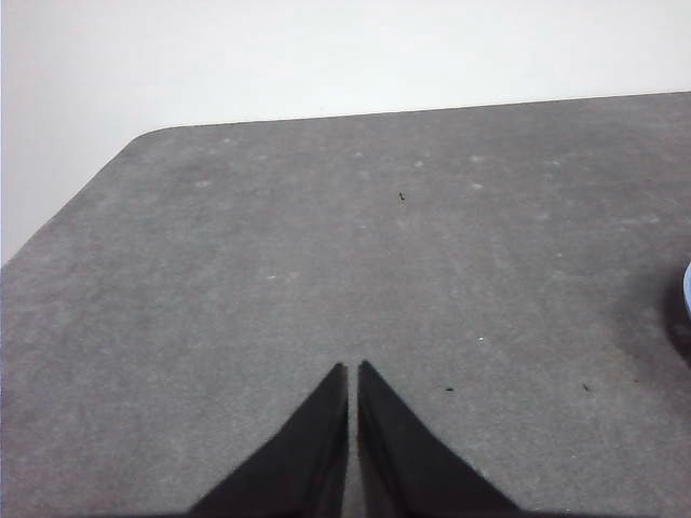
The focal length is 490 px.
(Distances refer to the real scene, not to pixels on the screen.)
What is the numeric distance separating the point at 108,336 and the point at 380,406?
284 mm

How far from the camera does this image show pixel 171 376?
0.29m

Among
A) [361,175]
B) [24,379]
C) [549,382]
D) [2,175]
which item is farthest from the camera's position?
[2,175]

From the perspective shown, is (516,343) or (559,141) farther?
(559,141)

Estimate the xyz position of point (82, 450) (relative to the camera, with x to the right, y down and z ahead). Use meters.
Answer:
(-0.138, 0.098, 0.251)

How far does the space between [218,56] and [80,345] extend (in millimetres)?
470

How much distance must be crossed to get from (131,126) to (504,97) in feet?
1.74

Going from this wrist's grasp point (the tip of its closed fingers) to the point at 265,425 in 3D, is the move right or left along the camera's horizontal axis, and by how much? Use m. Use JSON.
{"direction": "left", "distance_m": 0.047}

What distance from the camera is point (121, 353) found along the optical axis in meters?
0.31

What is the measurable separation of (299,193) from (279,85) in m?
0.26

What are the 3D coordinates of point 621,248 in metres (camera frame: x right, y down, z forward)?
(0.204, -0.008, 0.376)

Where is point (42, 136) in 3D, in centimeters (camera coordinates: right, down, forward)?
(-44.3, -17.6, 70.2)

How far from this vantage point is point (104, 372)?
0.976ft

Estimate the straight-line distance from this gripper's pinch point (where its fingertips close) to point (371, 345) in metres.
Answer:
0.18

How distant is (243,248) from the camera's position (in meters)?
0.41

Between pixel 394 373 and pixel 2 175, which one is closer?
pixel 394 373

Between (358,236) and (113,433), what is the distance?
0.23 m

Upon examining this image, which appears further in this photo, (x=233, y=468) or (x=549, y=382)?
(x=549, y=382)

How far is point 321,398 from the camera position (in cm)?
10.1

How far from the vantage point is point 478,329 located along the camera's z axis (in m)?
0.31

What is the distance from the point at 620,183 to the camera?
1.543 ft

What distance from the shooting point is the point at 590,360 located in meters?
0.28

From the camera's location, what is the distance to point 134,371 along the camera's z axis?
11.68 inches

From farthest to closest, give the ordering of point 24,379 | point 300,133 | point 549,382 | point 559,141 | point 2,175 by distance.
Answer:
point 2,175 → point 300,133 → point 559,141 → point 24,379 → point 549,382

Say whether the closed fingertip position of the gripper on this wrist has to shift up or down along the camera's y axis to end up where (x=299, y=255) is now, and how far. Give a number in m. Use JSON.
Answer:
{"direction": "up", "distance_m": 0.033}

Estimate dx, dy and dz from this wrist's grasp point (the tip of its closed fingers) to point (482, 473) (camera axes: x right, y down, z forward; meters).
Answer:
(0.058, 0.069, 0.104)

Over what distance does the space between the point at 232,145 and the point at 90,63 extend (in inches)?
8.93
